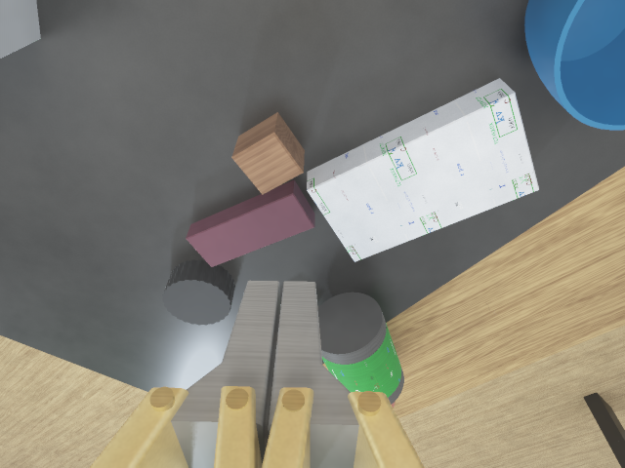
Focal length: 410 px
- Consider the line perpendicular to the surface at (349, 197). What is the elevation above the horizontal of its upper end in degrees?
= 90
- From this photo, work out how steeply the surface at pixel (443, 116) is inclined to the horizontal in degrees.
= 90
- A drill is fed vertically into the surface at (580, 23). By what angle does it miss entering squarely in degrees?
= 0
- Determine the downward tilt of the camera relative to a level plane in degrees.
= 51
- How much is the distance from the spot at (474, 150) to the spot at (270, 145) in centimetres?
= 13
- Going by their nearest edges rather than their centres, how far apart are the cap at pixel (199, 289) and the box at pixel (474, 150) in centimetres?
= 11
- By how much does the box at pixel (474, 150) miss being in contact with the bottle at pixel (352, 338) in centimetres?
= 6
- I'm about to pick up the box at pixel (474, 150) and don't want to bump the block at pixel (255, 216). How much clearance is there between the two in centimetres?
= 1
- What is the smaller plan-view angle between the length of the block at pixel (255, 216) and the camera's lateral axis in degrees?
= 26
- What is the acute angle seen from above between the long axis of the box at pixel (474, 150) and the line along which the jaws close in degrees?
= 29
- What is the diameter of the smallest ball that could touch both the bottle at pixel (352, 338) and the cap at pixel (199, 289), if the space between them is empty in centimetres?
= 7
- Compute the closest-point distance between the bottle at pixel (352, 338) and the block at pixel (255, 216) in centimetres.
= 9
